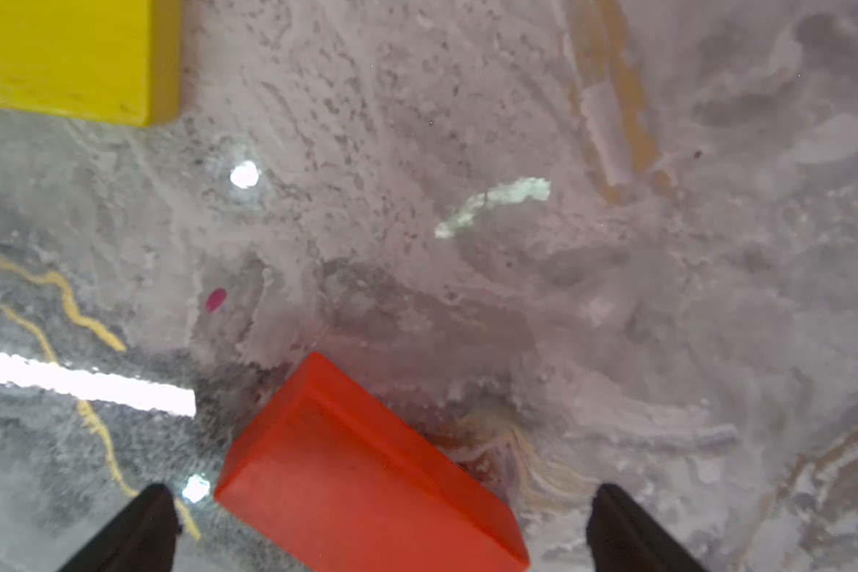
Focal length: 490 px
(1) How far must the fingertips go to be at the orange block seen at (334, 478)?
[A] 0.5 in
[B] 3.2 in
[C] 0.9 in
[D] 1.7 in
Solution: [A]
